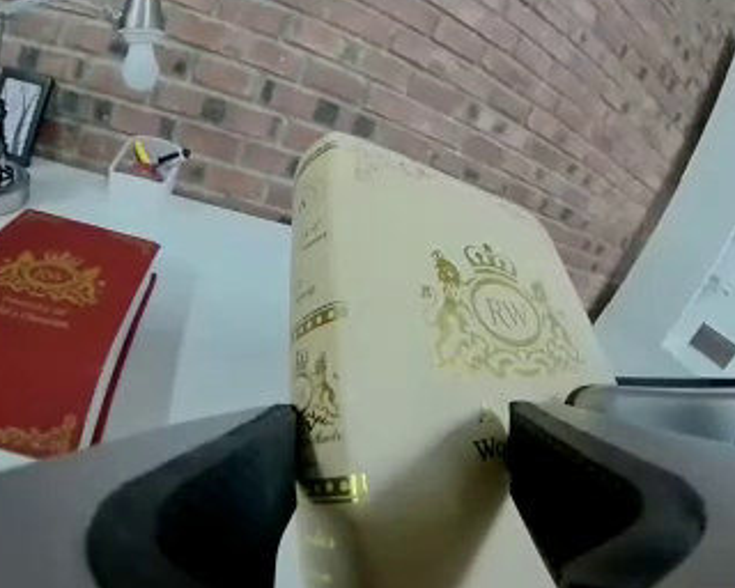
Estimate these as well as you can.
Find the distance between point (x=676, y=60) and the camera. (Unit: inches)
25.0
How far into the scene is point (x=210, y=320), counting from the camera (inches)?
14.8
Let me know the depth of point (x=598, y=290). (Unit: inches)
43.6
Which object has the greater depth, point (x=83, y=210) or point (x=115, y=237)?
point (x=83, y=210)
closest to cam between point (x=279, y=437) and point (x=221, y=343)?
point (x=279, y=437)
Distance of point (x=598, y=290) relative to point (x=676, y=60) (inches)?
32.2
